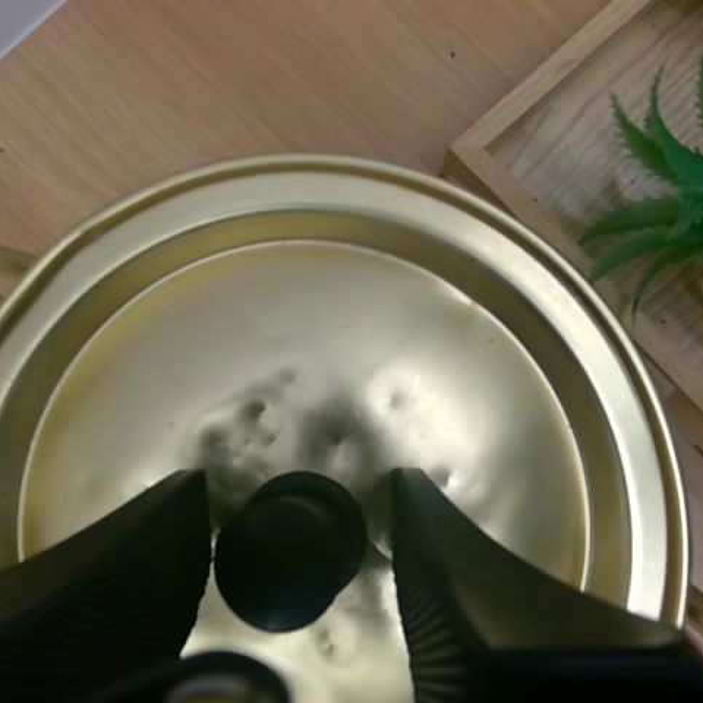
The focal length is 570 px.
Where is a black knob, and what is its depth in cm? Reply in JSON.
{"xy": [290, 548], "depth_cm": 10.9}
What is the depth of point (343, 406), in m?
0.136
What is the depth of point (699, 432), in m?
0.186
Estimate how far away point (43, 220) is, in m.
0.209
